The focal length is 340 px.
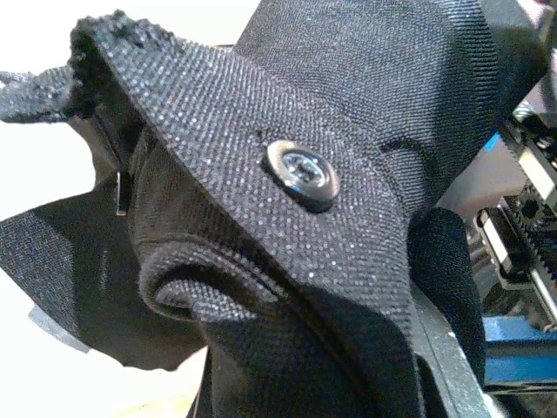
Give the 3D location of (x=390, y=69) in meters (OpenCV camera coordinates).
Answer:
(0.034, -0.043, 0.101)

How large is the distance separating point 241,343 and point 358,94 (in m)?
0.073

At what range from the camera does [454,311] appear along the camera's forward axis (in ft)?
0.324

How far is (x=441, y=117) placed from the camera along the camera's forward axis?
4.15 inches

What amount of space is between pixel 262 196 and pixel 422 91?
70 millimetres

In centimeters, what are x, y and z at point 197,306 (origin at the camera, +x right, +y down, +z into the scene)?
(-1.5, 1.8, 6.5)

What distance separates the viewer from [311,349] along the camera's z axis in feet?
0.194

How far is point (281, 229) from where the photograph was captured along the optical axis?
2.46 inches

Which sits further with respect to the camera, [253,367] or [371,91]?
[371,91]

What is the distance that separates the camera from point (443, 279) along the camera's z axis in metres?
0.104

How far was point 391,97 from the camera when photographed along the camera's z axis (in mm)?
99

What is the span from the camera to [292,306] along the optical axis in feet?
0.197

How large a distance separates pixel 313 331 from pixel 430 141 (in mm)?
73

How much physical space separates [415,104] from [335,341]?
76mm

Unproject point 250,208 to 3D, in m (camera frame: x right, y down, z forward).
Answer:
(-0.005, -0.001, 0.062)

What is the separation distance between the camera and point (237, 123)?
7.2 centimetres

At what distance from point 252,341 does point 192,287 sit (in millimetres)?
16

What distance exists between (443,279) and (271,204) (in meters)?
0.069

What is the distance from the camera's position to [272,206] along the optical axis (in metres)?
0.064

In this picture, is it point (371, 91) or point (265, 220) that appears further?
point (371, 91)

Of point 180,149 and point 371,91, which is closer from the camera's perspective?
point 180,149
